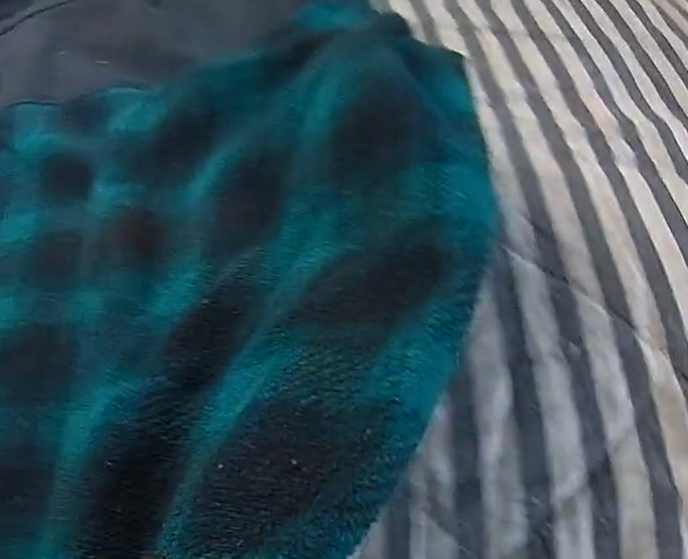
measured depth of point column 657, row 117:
0.296 m.
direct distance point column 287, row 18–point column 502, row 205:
0.170 m.
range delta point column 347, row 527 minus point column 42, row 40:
-0.254 m.
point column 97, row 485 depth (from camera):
0.168 m.
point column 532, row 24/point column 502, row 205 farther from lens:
Point column 532, row 24.
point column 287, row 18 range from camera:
0.337 m.
